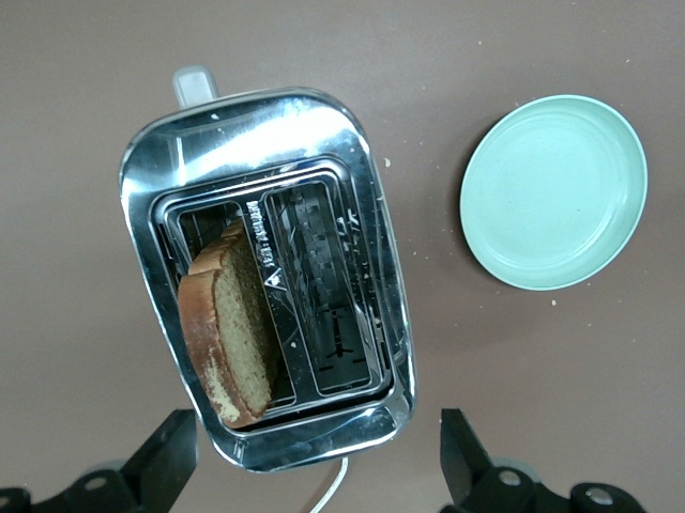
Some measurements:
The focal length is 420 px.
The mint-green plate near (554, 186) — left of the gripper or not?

No.

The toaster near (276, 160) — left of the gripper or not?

Yes.

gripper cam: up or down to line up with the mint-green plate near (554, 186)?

up

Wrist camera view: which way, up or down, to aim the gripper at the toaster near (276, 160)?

up

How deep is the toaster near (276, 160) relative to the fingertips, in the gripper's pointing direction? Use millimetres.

80

